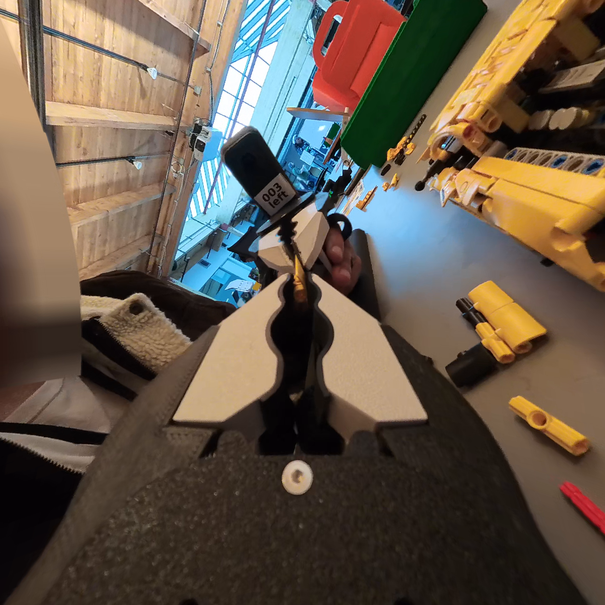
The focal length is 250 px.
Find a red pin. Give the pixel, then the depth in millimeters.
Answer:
(582,504), 79 millimeters

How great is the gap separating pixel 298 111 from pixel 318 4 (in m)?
6.45

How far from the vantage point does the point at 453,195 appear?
162mm

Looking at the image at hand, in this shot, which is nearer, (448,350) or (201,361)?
(201,361)

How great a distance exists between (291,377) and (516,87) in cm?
31.9

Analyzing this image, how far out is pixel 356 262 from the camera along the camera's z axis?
10.54 inches

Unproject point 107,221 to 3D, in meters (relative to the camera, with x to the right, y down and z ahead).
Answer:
(-3.122, -1.302, 4.072)

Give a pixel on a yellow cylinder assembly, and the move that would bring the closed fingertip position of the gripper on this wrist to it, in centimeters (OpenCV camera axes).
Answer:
(497, 324), offset (10.1, 2.6, -2.2)

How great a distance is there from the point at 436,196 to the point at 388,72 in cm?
34.8

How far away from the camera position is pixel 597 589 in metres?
0.07

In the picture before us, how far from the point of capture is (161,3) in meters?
3.11

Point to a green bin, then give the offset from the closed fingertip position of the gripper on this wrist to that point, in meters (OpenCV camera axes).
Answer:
(402, 85), offset (0.183, -0.379, 0.308)

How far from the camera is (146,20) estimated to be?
3084mm

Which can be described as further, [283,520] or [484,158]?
[484,158]

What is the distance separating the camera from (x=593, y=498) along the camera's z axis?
0.08 meters

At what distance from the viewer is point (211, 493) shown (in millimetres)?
47

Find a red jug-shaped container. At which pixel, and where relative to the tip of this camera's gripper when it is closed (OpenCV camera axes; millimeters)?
[347, 52], offset (151, -825, 701)

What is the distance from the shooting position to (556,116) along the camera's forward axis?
11.6cm

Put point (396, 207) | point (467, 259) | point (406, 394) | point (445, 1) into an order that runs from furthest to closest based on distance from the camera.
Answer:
point (445, 1) > point (396, 207) > point (467, 259) > point (406, 394)

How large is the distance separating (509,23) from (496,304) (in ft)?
0.51

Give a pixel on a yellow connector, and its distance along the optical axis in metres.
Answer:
(546, 429), 0.093 metres

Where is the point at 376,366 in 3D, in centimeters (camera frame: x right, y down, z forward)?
(2.3, 2.0, 7.8)
